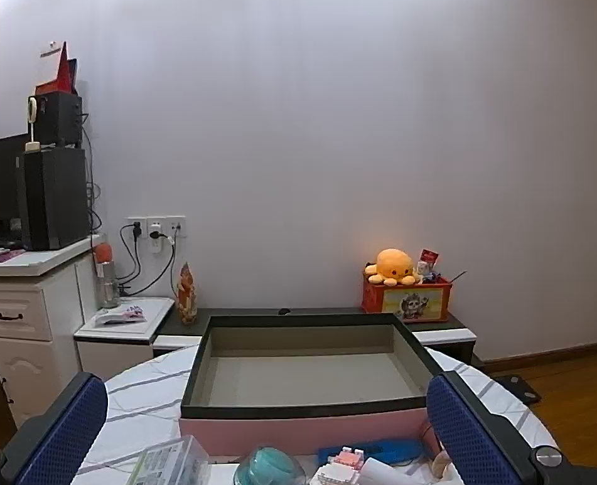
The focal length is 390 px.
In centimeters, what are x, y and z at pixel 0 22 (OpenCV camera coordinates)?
(-142.0, -113.0, 124.9)

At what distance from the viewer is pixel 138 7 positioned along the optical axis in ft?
4.37

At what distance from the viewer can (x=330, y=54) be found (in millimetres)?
1446

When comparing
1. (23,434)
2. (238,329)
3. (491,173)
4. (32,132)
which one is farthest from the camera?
(491,173)

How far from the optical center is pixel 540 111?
1557mm

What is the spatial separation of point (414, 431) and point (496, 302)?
1.60 meters

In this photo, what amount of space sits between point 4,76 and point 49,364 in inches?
53.41

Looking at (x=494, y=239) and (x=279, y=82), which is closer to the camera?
(x=279, y=82)

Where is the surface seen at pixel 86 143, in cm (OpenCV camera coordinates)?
(-87.1, -42.7, 140.8)

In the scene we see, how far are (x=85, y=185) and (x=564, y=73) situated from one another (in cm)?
235.0

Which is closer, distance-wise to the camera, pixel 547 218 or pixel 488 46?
pixel 488 46

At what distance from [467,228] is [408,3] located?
1036mm

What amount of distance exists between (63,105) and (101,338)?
33.89 inches

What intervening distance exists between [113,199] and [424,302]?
51.75 inches

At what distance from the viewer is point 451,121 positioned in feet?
5.03

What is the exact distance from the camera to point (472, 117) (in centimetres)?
153.8

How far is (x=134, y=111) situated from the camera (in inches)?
55.66

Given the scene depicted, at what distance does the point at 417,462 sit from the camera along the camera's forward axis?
31.9 cm

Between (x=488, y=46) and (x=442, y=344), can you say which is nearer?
(x=442, y=344)

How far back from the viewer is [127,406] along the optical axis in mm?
393

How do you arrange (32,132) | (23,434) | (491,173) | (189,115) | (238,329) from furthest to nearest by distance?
(491,173), (189,115), (32,132), (238,329), (23,434)

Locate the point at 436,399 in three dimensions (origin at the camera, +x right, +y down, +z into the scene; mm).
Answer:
(41, 45, 101)

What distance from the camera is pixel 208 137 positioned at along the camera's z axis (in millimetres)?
1464
